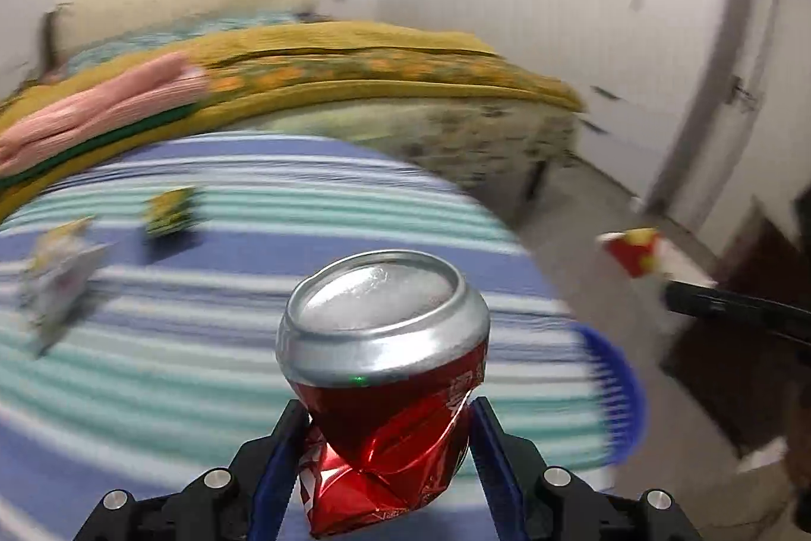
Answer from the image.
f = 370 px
Could you tell me whether the crushed red can would fit into a gap 2 cm wide?
Answer:
nope
Figure out whether the crushed red can or the striped cloth at (153, 390) is nearer the camera.
Answer:
the crushed red can
Say how far the striped cloth at (153, 390) is from the crushed red can at (384, 334).
Answer:
17.0 cm
